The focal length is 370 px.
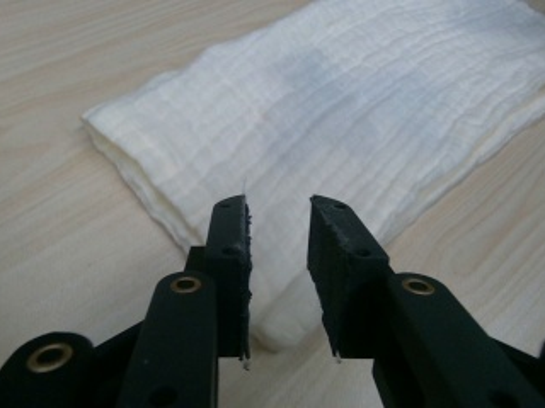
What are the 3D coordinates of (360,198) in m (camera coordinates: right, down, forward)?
(0.041, -0.003, 0.180)

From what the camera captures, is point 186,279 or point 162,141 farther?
point 162,141

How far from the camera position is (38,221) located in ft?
0.491

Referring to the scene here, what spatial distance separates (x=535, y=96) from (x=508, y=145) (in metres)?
0.053

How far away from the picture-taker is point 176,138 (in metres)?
0.182

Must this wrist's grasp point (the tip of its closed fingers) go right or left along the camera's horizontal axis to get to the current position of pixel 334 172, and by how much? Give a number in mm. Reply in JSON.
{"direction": "right", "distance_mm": 28}

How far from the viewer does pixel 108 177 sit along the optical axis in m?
0.165

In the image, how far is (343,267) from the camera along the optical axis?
0.079 m

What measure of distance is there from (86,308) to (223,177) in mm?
81

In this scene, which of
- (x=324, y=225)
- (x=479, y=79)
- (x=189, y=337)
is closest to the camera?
(x=189, y=337)

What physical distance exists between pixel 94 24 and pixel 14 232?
0.140 meters

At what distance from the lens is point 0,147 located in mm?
164

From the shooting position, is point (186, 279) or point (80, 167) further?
point (80, 167)

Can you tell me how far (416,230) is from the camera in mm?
176

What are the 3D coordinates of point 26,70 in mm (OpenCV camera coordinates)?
(-134, -73, 190)

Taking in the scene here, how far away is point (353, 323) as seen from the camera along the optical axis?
79 mm

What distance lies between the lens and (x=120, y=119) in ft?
0.597

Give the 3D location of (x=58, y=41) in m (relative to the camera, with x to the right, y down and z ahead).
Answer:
(-0.125, -0.095, 0.204)

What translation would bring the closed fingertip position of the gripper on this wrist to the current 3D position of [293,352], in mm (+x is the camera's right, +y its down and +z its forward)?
(6, 50, 27)

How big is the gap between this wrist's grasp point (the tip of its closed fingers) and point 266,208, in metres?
0.057

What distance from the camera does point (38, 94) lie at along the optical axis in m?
0.183

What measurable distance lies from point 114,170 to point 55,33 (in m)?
0.110

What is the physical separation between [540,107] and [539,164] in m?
0.047

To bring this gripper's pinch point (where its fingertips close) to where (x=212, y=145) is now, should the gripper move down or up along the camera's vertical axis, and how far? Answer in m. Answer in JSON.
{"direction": "up", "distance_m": 0.036}

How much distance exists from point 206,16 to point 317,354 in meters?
0.209

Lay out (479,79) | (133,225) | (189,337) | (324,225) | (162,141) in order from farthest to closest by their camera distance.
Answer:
(479,79) → (162,141) → (133,225) → (324,225) → (189,337)
